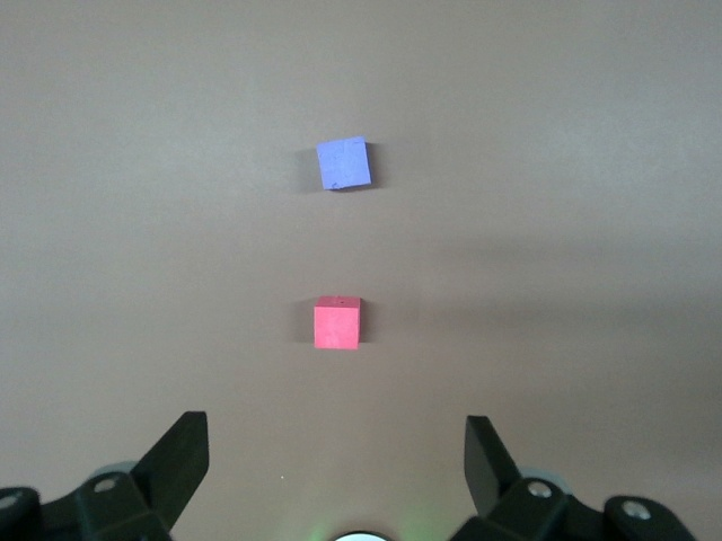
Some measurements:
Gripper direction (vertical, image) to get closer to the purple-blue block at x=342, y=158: up.
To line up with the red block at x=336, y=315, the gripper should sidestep left.
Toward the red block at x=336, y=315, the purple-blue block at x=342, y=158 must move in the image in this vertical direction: down.
